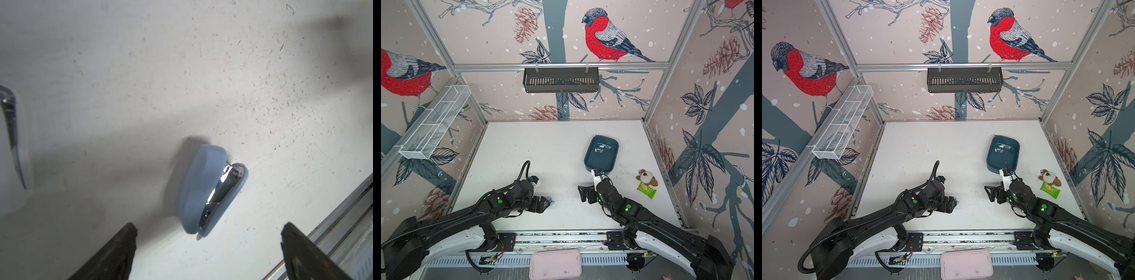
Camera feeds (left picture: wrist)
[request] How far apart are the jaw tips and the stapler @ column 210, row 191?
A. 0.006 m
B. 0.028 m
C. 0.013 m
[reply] B
